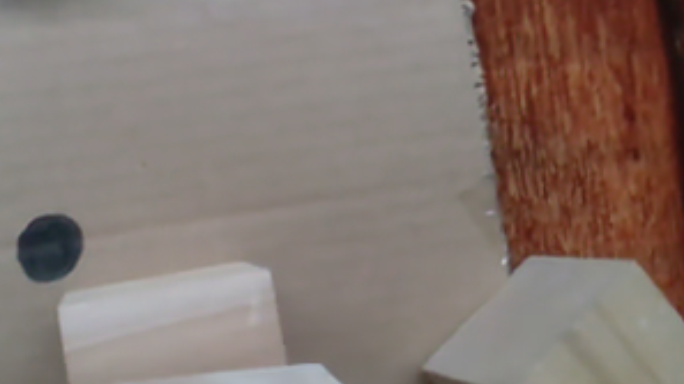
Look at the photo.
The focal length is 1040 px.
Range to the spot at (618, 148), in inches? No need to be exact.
Approximately 15 inches
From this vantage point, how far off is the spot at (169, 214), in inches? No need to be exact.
Approximately 14 inches
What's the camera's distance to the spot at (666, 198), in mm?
Approximately 392 millimeters
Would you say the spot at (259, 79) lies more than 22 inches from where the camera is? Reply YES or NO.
NO
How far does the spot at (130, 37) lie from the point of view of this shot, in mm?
Approximately 342 millimeters
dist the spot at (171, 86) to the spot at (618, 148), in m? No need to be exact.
Approximately 0.16 meters
